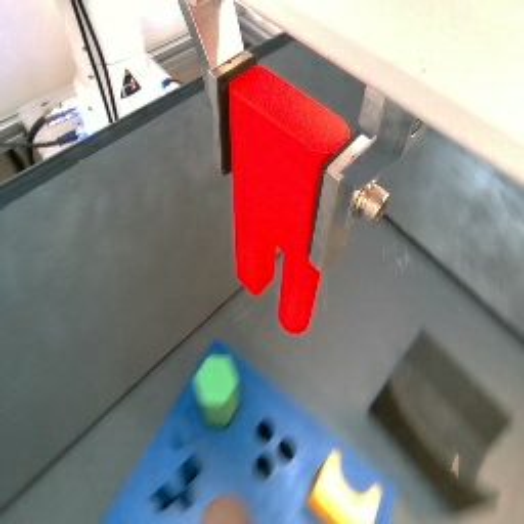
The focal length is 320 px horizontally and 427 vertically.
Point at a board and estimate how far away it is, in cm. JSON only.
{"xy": [177, 484], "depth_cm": 32.0}
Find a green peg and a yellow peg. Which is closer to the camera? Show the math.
Green peg: pixel (217, 385), depth ~ 30.9 cm
Yellow peg: pixel (344, 492), depth ~ 26.9 cm
Compare the depths: 26.9 < 30.9
Closer to the camera: yellow peg
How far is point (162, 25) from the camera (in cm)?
80.0
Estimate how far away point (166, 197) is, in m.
0.410
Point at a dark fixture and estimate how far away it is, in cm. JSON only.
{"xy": [439, 418], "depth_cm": 39.1}
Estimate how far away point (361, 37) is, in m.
0.075
